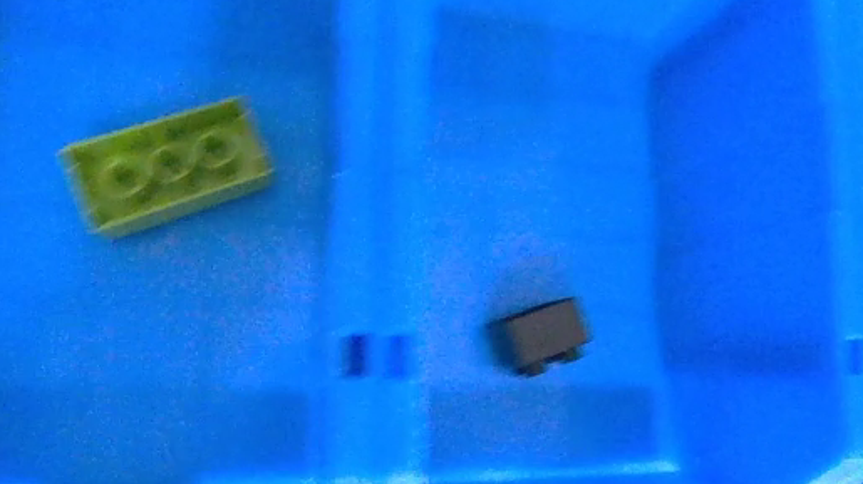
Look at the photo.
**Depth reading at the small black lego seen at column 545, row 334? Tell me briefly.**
Close to 26.3 cm.

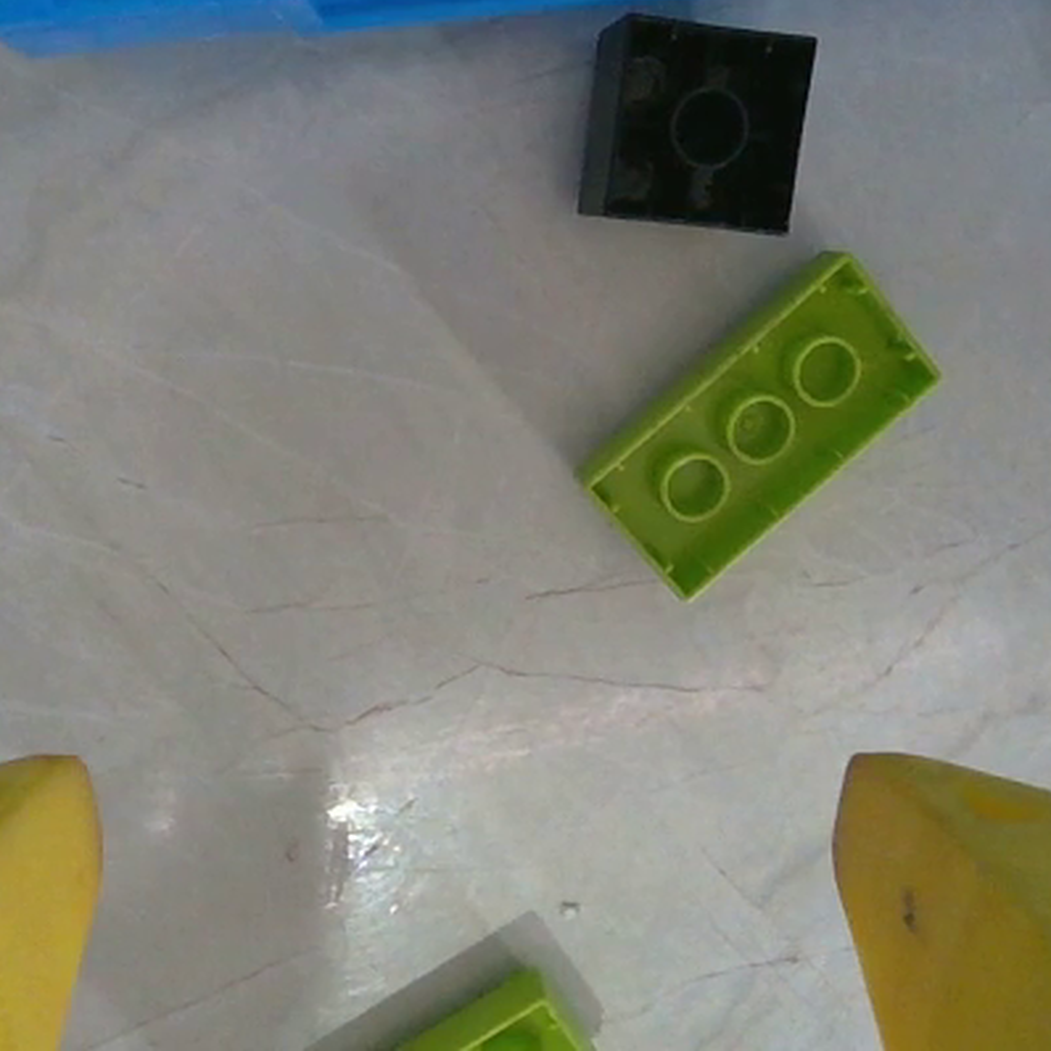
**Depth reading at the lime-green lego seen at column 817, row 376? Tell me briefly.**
Close to 19.3 cm.

